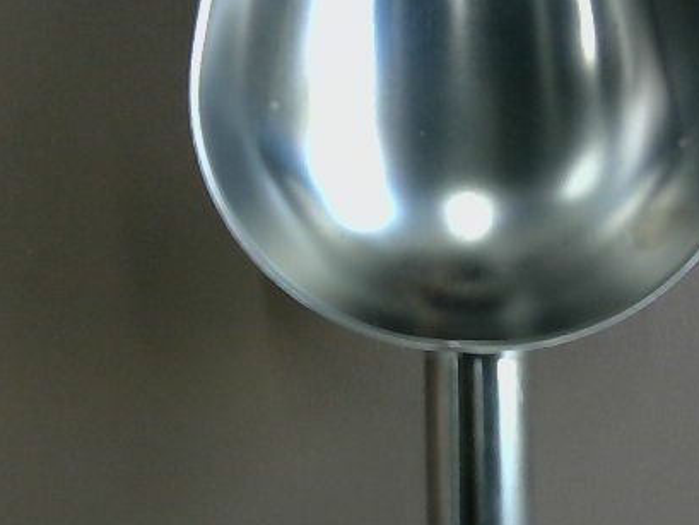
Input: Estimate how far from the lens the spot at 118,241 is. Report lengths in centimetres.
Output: 20.4 centimetres.
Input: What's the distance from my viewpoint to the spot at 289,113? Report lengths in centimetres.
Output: 13.4 centimetres.
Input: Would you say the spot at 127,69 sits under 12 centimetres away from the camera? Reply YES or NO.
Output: NO.
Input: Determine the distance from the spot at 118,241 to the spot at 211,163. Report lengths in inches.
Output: 3.3 inches.
